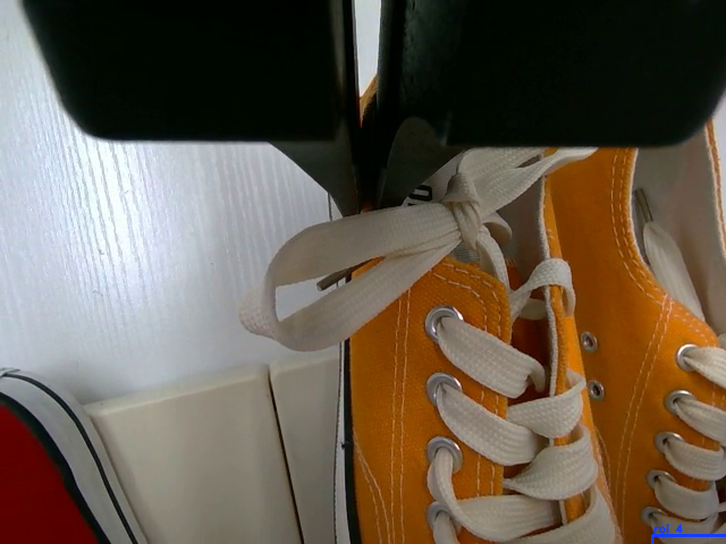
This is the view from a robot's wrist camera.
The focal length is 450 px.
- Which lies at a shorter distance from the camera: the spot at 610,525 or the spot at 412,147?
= spot at 412,147
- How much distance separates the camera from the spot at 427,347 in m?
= 0.124
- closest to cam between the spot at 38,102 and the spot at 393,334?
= spot at 393,334
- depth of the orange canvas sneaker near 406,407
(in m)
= 0.124
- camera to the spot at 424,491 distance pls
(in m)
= 0.121
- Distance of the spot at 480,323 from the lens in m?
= 0.122
